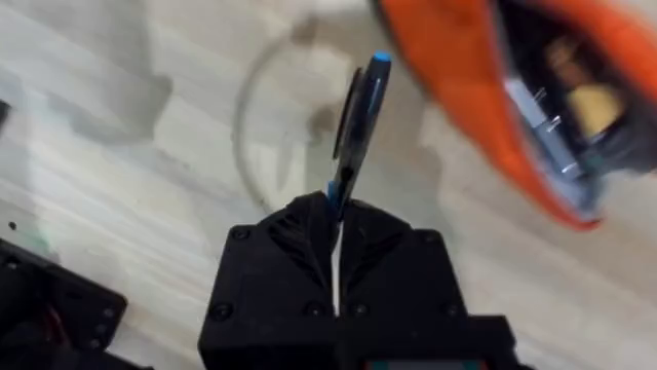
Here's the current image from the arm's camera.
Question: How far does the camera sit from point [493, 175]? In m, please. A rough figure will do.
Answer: About 0.30 m.

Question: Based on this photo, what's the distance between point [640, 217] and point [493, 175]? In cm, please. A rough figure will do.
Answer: roughly 13 cm

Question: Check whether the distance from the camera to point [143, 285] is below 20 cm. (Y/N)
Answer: N.

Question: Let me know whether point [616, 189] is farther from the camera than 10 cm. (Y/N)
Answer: Y.

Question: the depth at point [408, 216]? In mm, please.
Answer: Depth: 317 mm.

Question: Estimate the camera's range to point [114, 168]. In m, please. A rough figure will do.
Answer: Around 0.31 m.

